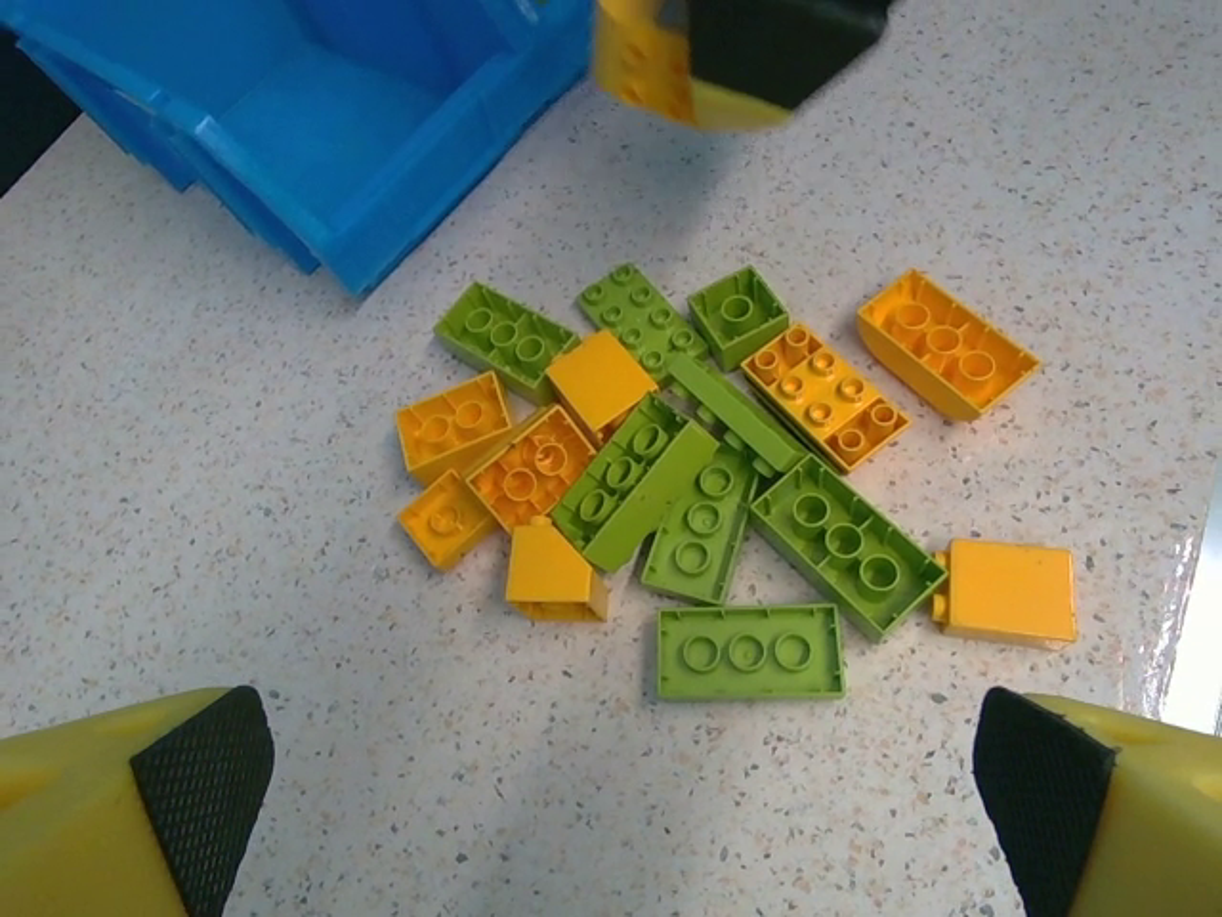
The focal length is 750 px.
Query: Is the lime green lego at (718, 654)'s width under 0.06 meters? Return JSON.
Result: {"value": true}
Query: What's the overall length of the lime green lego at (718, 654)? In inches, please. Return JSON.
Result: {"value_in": 2.5}
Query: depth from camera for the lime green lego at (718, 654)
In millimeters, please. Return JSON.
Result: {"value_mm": 262}
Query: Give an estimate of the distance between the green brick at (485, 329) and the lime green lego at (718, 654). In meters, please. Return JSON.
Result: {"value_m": 0.174}
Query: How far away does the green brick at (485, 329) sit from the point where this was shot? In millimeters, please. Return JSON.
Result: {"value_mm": 335}
